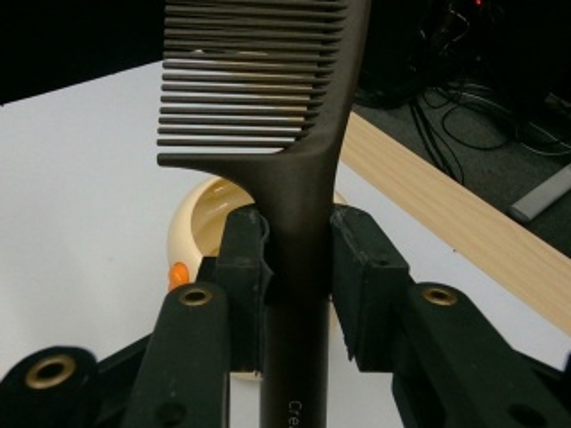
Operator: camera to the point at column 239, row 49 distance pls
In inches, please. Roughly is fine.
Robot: It's about 4in away.
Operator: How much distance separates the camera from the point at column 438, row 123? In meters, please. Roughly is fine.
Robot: Around 1.59m.
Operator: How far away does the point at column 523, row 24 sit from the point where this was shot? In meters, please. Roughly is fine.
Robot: 1.40m, roughly.
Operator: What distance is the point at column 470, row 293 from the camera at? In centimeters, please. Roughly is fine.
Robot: It's roughly 30cm from the lens.
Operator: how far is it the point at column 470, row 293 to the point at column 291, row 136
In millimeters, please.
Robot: Around 252mm.
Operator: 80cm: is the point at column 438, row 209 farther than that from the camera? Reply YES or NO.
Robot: NO
